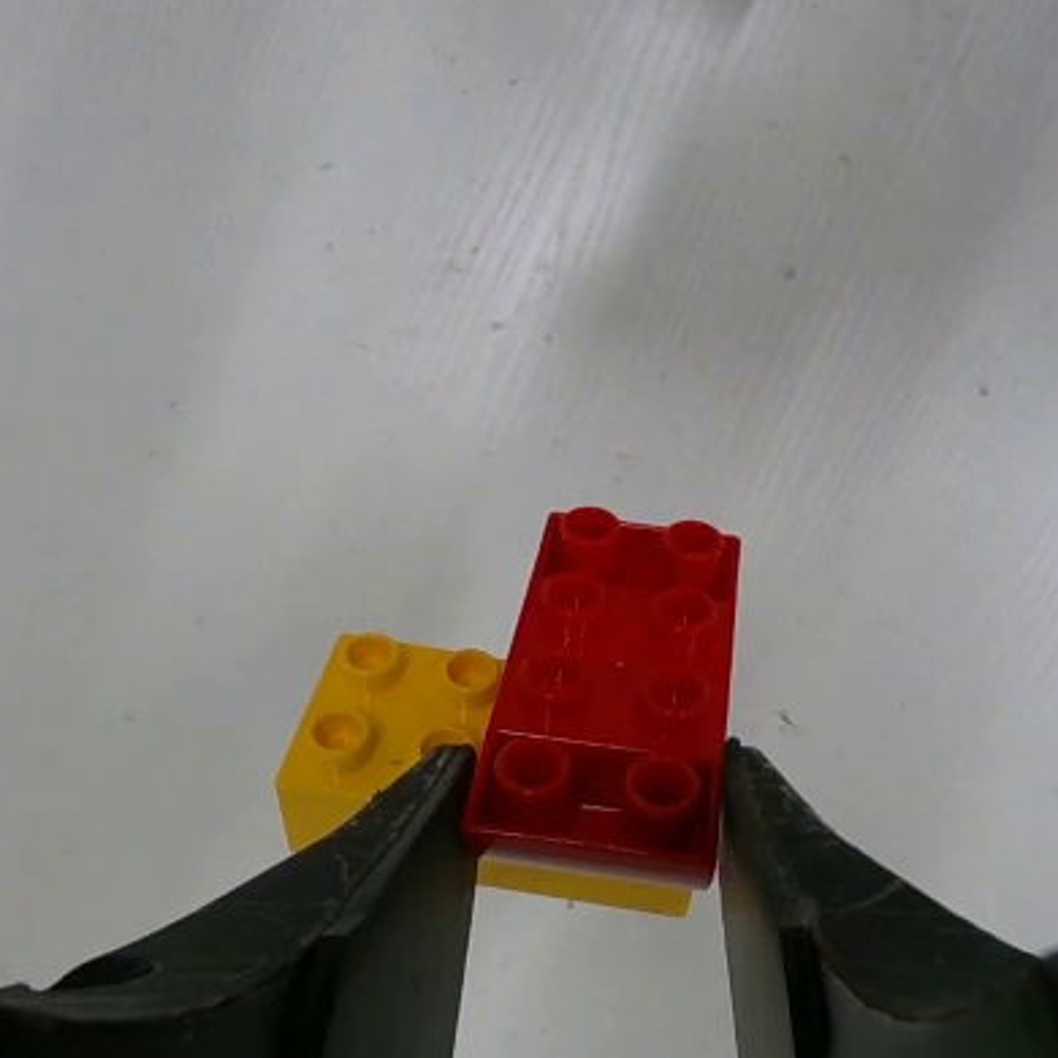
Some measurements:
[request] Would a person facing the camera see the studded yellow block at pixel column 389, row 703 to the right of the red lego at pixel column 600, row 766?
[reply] Yes
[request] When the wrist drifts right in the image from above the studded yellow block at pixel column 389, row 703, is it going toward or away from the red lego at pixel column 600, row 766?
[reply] Toward
